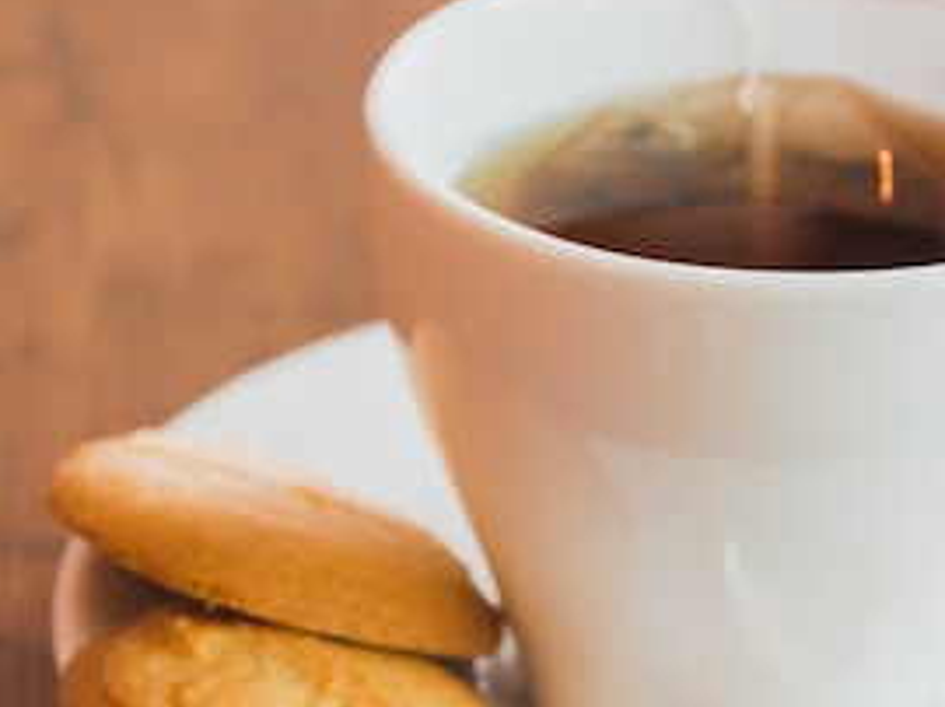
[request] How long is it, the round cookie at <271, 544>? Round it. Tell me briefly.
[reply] I make the round cookie at <271, 544> about 5 cm.
